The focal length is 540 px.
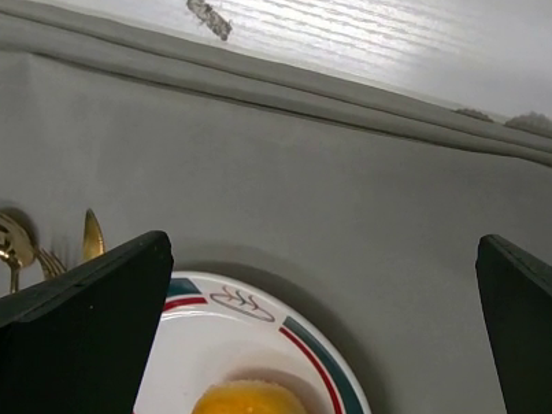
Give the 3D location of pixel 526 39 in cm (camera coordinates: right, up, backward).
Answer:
(11.6, 7.8, -23.3)

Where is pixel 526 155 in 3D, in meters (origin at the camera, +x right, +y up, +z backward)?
(0.117, 0.024, -0.239)

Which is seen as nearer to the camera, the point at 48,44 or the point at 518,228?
the point at 518,228

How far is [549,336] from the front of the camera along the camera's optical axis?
9.1cm

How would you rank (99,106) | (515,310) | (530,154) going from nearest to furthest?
(515,310) < (530,154) < (99,106)

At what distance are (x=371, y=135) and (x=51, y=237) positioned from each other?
234 mm

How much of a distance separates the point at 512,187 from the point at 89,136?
23.8 cm

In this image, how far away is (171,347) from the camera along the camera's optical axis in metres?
0.359

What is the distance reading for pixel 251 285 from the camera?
32.5 cm

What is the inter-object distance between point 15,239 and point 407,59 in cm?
27.8

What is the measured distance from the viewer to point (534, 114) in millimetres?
242

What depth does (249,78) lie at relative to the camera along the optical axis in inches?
11.12

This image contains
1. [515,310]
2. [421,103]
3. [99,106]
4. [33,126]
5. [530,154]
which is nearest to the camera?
[515,310]

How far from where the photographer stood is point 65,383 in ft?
0.335

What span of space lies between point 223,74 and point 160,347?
0.601 feet

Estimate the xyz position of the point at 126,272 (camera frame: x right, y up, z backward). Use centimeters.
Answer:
(-3.3, -1.4, -12.6)

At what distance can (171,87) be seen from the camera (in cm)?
29.6

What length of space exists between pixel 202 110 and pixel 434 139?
121 mm

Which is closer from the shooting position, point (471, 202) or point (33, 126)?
point (471, 202)

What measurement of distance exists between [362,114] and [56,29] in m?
0.185

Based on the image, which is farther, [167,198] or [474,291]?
[167,198]

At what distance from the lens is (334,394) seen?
1.035 feet

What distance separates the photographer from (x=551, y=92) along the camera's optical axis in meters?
0.236
